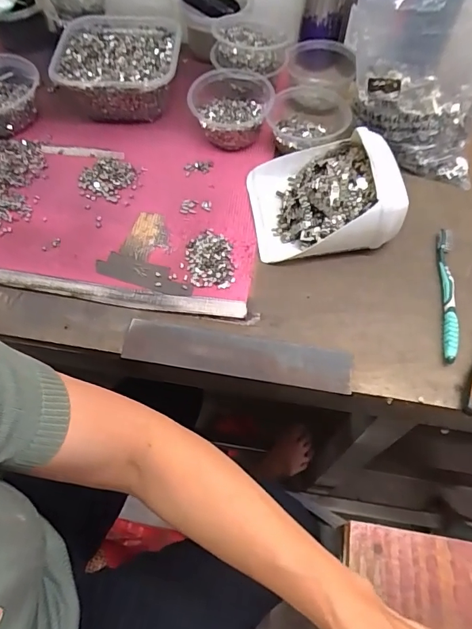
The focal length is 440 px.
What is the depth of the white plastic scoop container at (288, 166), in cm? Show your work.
Edges: (251, 210), (404, 182)
Physical size across the line of sight: about 19.4 cm
Apparent size = sqrt((404 - 251)^2 + (210 - 182)^2) = 156 px
Depth = focal length * physical size / apparent size = 440 * 19.4 / 156 = 54.7 cm
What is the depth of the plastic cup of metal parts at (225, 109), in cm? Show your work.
Edges: (186, 100), (273, 100)
Physical size across the line of sight: about 12.3 cm
Apparent size = 273 - 186 = 87 px
Depth = focal length * physical size / apparent size = 440 * 12.3 / 87 = 62.2 cm
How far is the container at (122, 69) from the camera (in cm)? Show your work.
Edges: (48, 70), (176, 70)
Physical size across the line of sight: about 19.3 cm
Apparent size = 176 - 48 = 128 px
Depth = focal length * physical size / apparent size = 440 * 19.3 / 128 = 66.3 cm
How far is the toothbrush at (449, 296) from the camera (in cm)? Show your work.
Edges: (443, 229), (452, 363)
Physical size across the line of sight: about 15.9 cm
Apparent size = sqrt((452 - 443)^2 + (363 - 229)^2) = 134 px
Depth = focal length * physical size / apparent size = 440 * 15.9 / 134 = 52.2 cm
